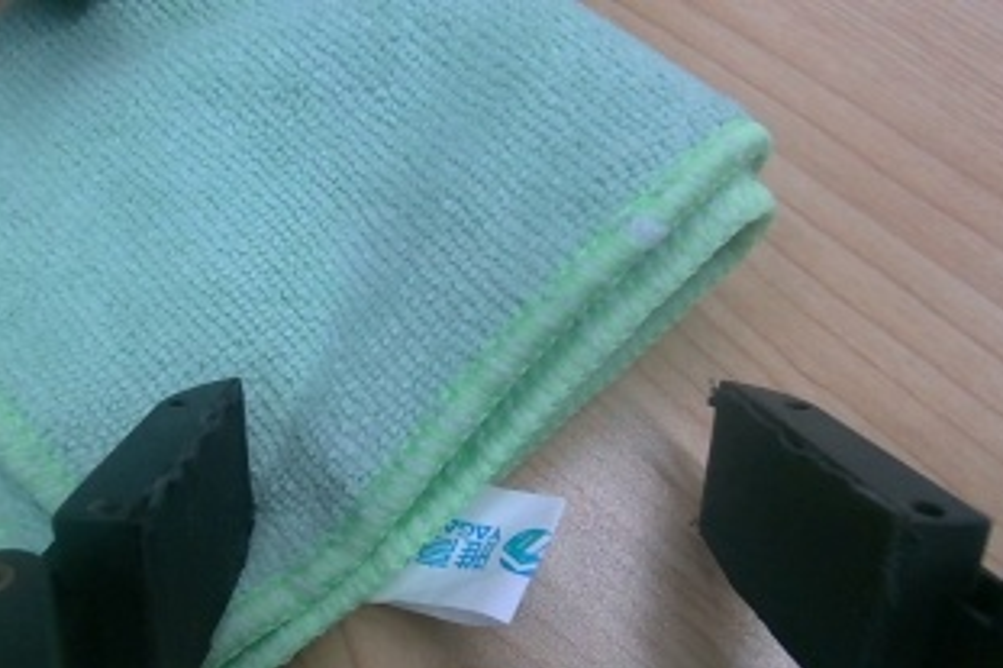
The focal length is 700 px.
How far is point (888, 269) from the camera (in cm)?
12.7
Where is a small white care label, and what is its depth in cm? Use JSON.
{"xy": [462, 579], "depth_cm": 10.6}
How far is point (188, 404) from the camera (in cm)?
8.4
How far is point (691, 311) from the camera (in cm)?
12.4
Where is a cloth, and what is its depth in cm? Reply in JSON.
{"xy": [378, 204], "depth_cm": 12.2}
